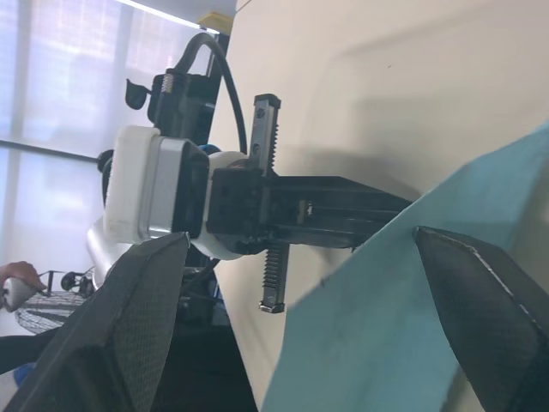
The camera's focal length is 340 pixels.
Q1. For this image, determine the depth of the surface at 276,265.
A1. The surface at 276,265 sits about 19.2 centimeters away.

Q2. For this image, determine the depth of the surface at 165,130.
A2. The surface at 165,130 sits about 13.5 centimeters away.

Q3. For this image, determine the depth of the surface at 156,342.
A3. The surface at 156,342 sits about 7.0 centimeters away.

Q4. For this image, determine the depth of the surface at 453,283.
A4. The surface at 453,283 sits about 7.7 centimeters away.

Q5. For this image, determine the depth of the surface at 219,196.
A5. The surface at 219,196 sits about 15.9 centimeters away.

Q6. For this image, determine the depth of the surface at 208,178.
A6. The surface at 208,178 sits about 15.7 centimeters away.

